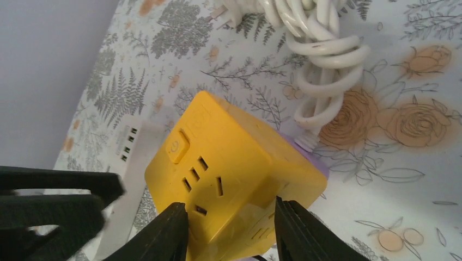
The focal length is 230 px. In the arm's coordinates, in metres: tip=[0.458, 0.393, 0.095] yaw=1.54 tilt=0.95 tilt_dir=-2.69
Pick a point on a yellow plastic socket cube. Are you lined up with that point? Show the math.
Yellow plastic socket cube: at (234, 163)
Where the gripper would land if it went straight down: (236, 215)
Offset right in the picture: about 0.007 m
Offset up in the picture: about 0.018 m
Picture right, in the arm's axes = (cos(yaw), sin(yaw)) = (cos(1.54), sin(1.54)) = (0.031, 1.000)
Picture up, in the arm's axes = (-sin(yaw), cos(yaw)) = (-1.000, 0.031)
Move = offset right * picture right + offset up * picture up = 0.007 * (0.031, 1.000) + 0.018 * (-1.000, 0.031) = (-0.018, 0.008) m
New position = tip + move = (0.458, 0.393) + (-0.018, 0.008) = (0.440, 0.401) m
Distance to move = sqrt((-0.018)^2 + 0.008^2) = 0.01970 m
Lined up (within 0.02 m)? 0.01970 < 0.02, so yes
